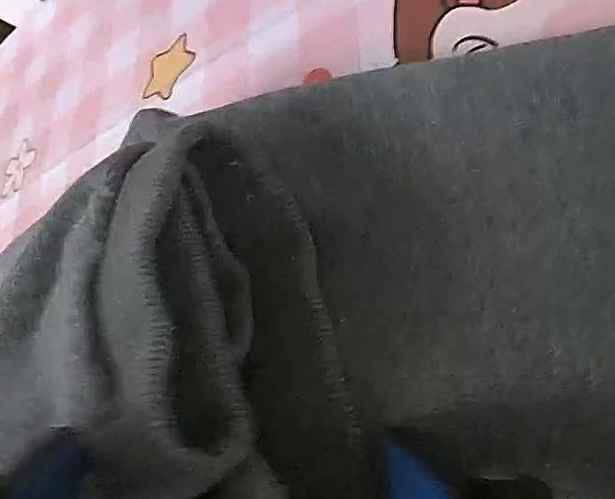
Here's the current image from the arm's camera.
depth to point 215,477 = 14cm.
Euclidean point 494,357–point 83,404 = 9cm.
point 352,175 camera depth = 19cm.
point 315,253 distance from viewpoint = 18cm.
